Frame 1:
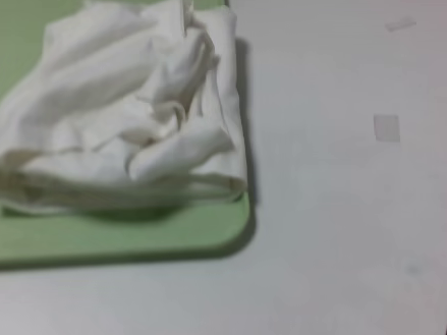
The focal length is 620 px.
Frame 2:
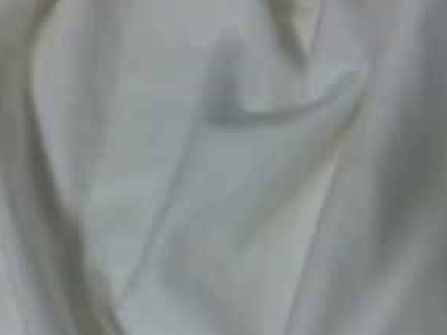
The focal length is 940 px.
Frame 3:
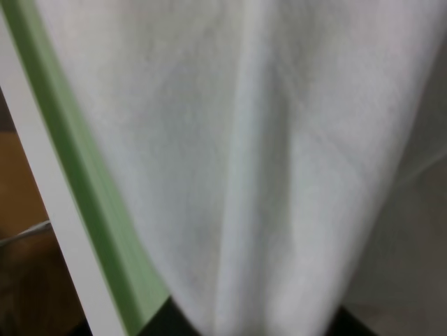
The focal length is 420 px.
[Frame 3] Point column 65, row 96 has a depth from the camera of 28 cm.
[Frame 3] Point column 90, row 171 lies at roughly 27 cm from the camera.
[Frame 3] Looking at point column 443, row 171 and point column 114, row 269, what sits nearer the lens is point column 443, row 171.
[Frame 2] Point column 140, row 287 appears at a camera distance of 31 cm.
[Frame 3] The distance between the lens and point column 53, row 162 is 28 cm.
